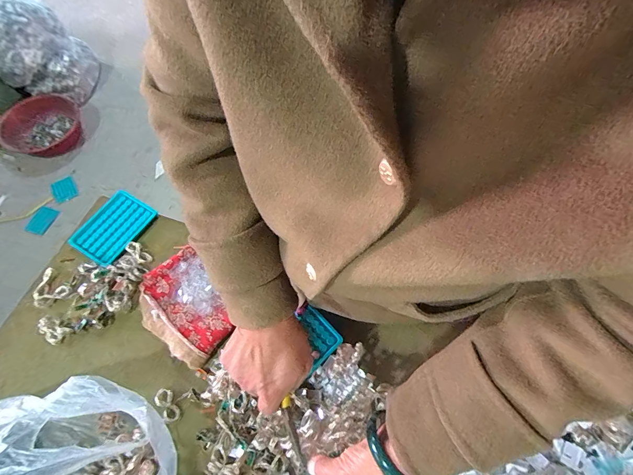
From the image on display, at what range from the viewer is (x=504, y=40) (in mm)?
108

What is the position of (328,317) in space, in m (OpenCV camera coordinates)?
(0.020, 0.127, 0.509)

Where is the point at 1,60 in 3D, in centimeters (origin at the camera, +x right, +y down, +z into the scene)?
(-131.6, -73.9, 133.6)

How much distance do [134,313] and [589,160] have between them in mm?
588

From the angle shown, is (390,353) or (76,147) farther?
(76,147)

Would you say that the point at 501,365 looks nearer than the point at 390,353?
Yes

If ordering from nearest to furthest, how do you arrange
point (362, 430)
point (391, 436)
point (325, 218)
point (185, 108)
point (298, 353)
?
1. point (325, 218)
2. point (185, 108)
3. point (391, 436)
4. point (298, 353)
5. point (362, 430)

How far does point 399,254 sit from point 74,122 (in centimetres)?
192.4

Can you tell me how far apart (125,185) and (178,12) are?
148.6cm

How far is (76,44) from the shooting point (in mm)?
1588

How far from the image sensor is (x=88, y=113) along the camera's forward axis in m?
1.59

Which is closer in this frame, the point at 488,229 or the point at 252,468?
the point at 488,229

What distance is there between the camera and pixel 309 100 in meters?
0.17

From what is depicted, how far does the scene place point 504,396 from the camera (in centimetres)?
24.2

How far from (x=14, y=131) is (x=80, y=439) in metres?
1.68

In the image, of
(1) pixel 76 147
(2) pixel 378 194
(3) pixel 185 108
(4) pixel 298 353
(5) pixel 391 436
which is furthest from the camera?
(1) pixel 76 147

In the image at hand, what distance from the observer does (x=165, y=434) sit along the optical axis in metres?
0.40

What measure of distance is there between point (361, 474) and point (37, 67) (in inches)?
77.63

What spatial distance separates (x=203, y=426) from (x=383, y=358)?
279 millimetres

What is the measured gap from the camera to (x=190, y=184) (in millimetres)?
277

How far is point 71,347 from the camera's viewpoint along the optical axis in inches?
19.49

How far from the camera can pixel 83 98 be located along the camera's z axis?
1.62m

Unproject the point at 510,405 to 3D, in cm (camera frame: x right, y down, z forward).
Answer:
(14.5, 12.6, 23.9)
